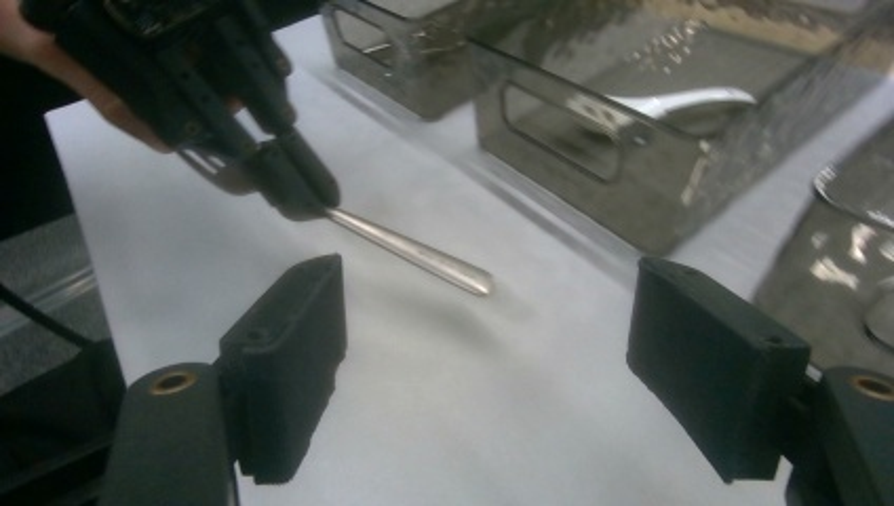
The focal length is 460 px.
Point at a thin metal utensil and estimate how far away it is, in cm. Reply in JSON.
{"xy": [433, 260], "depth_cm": 22.0}
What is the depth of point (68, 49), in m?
0.155
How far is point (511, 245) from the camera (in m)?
0.256
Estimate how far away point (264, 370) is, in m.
0.066
